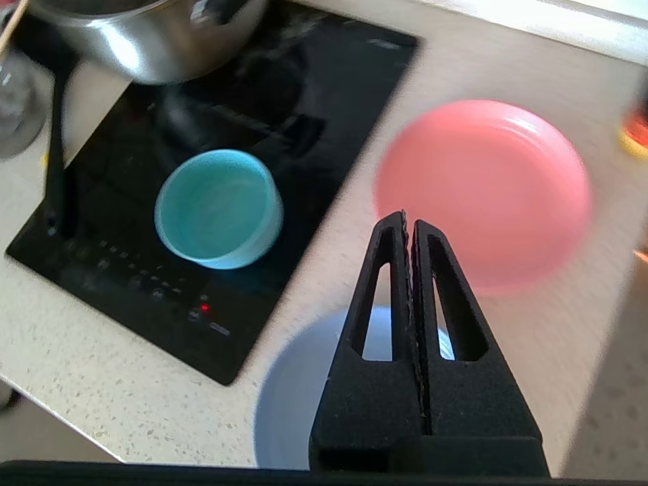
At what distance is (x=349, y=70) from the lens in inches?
20.29

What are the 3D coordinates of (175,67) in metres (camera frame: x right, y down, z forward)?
(-0.165, -0.198, 0.511)

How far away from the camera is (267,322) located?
0.438 meters

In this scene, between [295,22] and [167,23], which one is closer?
[167,23]

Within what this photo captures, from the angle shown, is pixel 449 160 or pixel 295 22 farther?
pixel 295 22

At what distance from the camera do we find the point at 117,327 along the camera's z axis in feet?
1.552

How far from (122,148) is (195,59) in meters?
0.139

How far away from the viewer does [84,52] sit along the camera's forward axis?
50.5 centimetres

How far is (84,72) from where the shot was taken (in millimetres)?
601

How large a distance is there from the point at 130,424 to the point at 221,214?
22.5 centimetres

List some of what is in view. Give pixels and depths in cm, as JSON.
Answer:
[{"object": "steel pot", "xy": [144, 33], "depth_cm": 45.3}, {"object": "pink plate", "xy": [482, 189], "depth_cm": 43.3}, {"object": "hob", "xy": [131, 283], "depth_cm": 48.3}, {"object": "bowl", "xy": [219, 210], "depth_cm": 47.7}, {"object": "blue plate", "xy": [293, 399], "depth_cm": 39.7}]

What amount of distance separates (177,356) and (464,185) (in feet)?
1.103

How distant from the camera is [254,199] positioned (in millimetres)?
474

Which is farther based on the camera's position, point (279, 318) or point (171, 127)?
point (171, 127)

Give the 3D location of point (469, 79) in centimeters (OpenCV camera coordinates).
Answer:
(16.4, -18.3, 47.7)

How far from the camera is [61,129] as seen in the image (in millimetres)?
569

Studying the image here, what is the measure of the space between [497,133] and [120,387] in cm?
46.6

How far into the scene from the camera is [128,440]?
0.435 meters
